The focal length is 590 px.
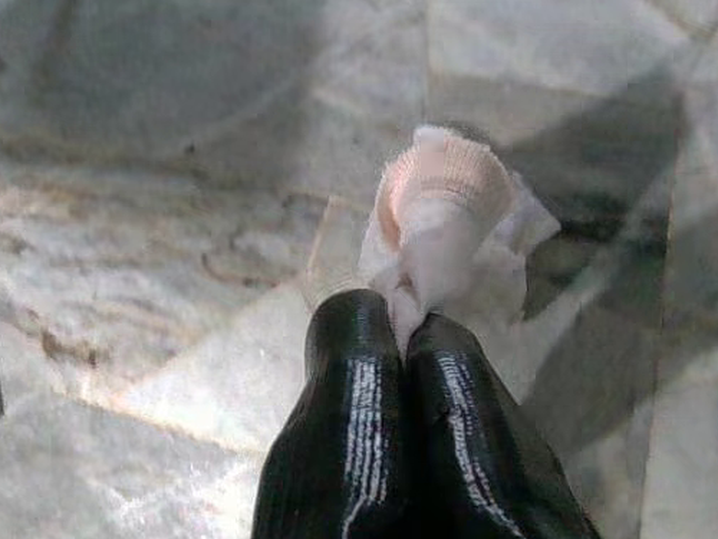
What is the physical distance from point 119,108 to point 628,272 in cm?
64.5

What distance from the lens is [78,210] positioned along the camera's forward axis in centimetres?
73.7

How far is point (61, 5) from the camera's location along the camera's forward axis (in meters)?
0.77

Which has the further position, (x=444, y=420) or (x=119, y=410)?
(x=119, y=410)

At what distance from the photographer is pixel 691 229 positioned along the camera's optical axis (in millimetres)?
625

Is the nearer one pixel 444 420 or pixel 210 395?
pixel 444 420

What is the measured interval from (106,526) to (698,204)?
2.581ft

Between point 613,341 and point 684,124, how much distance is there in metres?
0.25

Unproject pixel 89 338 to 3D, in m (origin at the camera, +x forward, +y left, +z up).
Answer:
(0.719, 0.340, -0.088)

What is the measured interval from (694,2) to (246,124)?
0.53 m

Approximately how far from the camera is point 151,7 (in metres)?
0.75

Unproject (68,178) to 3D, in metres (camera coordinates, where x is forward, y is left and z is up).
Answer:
(0.744, 0.376, 0.116)

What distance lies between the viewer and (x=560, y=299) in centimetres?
63.7

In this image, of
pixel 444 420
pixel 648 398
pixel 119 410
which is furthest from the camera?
pixel 119 410

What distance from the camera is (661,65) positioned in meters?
0.64

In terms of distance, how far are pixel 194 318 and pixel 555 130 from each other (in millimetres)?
475

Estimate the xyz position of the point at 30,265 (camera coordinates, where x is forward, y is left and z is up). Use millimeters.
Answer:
(742, 427, 5)

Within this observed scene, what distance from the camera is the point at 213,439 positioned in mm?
681

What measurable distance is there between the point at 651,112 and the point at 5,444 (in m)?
0.88

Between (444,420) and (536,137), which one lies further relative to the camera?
(536,137)

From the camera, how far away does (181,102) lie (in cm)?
72.8

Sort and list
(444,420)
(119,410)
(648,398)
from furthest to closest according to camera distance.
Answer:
(119,410) > (648,398) > (444,420)

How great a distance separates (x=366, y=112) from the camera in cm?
69.0
